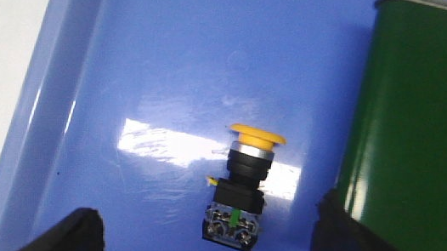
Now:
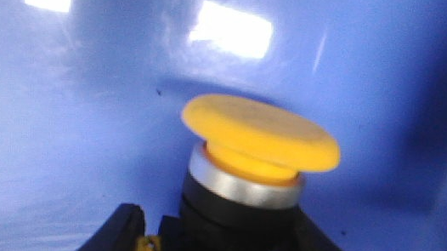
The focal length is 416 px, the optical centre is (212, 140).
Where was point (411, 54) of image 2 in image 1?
[343, 114]
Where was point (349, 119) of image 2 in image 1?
[315, 143]
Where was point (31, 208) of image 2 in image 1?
[165, 174]
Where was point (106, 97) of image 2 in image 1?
[204, 125]
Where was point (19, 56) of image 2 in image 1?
[172, 106]
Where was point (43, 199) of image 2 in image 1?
[171, 170]
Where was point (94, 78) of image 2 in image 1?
[200, 117]
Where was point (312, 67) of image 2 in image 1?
[296, 117]
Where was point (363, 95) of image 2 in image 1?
[321, 132]
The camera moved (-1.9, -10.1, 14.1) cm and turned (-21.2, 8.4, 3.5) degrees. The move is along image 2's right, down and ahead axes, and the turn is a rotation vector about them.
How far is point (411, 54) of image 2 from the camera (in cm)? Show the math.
Match in image 1: (343, 114)
Lens distortion: small
Corrected for the turn = (343, 114) rotated by (21.2, -8.4, -3.5) degrees = (281, -55)
Disparity in x = 281 - 411 = -130 px
Pixels from centre = 281 - 212 = 69 px
Depth = (focal length * move right - pixels from centre * move ahead) / disparity = (416 * (-1.9) - 69 * 14.1) / (-130) = (-790.4 - 972.9) / (-130) = -1763.3 / (-130) = 13.6 cm
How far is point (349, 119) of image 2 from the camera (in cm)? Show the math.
Match in image 1: (315, 143)
Lens distortion: small
Corrected for the turn = (315, 143) rotated by (21.2, -8.4, -3.5) degrees = (252, -21)
Disparity in y = -21 - 119 = -140 px
Pixels from centre = -21 - 140 = -161 px
Depth = (focal length * move down - pixels from centre * move ahead) / disparity = (416 * (-10.1) - (-161) * 14.1) / (-140) = (-4201.6 - (-2270.1)) / (-140) = -1931.5 / (-140) = 13.8 cm
